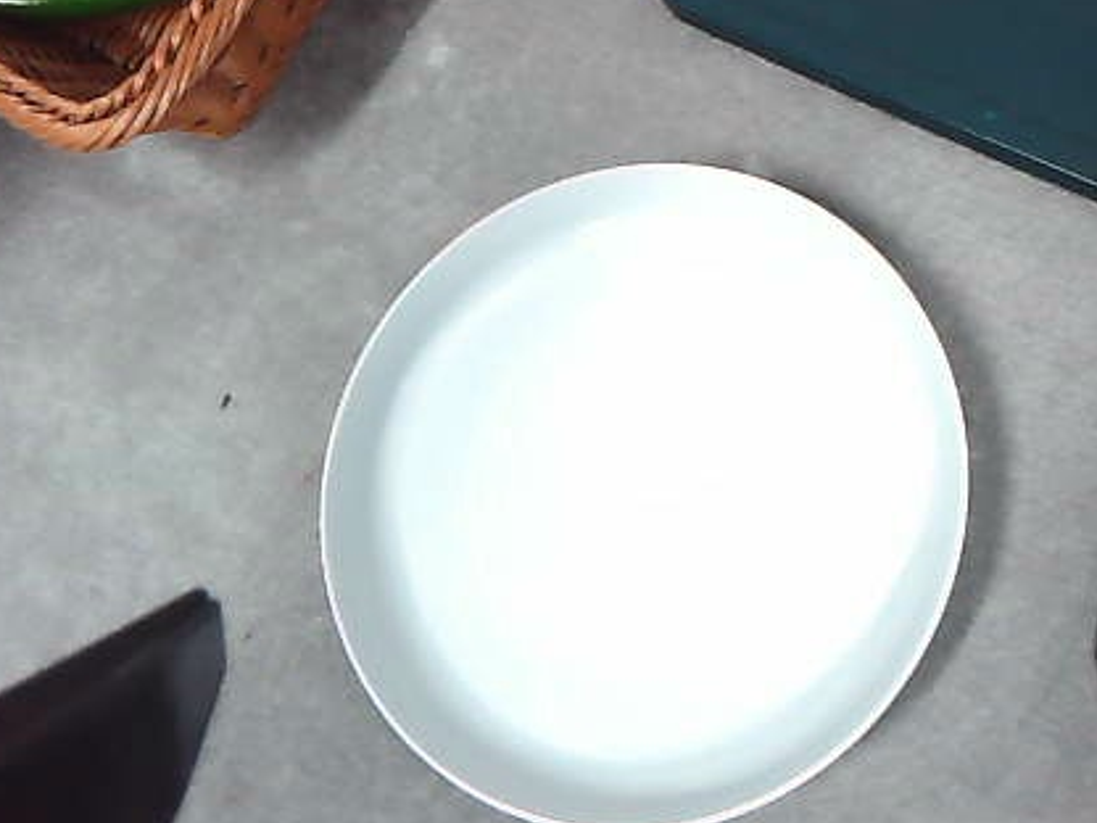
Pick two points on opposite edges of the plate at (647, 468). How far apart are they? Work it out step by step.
Physical size ~ 18.4 cm
Opposite edges: (323, 499), (966, 499)
Apparent size = 966 - 323 = 643 px
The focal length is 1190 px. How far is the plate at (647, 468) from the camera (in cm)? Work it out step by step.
Depth = focal length * physical size / apparent size = 1190 * 18.4 / 643 = 34.1 cm
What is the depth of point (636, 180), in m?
0.356
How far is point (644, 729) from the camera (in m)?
0.318
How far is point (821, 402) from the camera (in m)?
0.332
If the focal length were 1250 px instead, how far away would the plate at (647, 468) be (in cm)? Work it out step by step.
Depth = focal length * physical size / apparent size = 1250 * 18.4 / 643 = 35.8 cm
